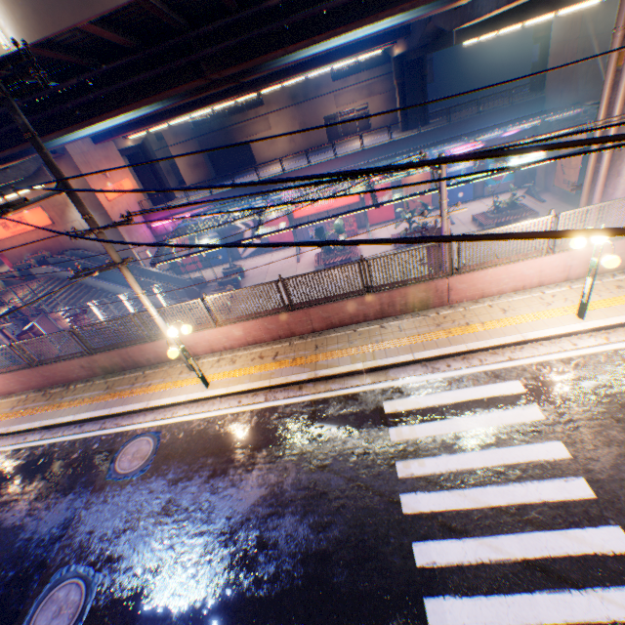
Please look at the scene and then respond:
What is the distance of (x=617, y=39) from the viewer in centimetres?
803

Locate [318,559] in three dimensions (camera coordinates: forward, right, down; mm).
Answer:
(5574, 113, 4398)

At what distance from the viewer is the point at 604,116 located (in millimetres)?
9219

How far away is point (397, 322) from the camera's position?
9.78m

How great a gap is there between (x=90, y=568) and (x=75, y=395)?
6.71 metres

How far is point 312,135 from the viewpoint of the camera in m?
45.4

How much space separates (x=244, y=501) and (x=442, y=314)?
7.29 metres

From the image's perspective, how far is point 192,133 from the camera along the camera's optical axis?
45594mm

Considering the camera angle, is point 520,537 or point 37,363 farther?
point 37,363

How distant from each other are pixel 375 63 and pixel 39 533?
53.0m

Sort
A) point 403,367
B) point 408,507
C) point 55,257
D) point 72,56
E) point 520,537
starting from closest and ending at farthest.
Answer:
point 520,537, point 408,507, point 403,367, point 72,56, point 55,257

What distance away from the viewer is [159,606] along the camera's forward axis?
564cm

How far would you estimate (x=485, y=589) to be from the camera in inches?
185

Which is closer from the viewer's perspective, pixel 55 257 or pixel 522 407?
pixel 522 407

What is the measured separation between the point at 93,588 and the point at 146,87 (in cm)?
1476

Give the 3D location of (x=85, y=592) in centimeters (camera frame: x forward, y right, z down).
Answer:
(617, -448, 553)

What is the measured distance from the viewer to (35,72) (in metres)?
6.10

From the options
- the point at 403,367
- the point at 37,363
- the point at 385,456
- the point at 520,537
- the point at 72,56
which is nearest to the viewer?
the point at 520,537

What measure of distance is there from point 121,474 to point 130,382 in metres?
3.66

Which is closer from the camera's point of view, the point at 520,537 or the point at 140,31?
the point at 520,537

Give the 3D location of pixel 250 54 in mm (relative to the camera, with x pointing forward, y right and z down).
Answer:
(10820, -2147, -8944)

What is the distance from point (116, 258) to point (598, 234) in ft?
31.1

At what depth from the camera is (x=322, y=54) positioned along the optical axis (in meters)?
16.0
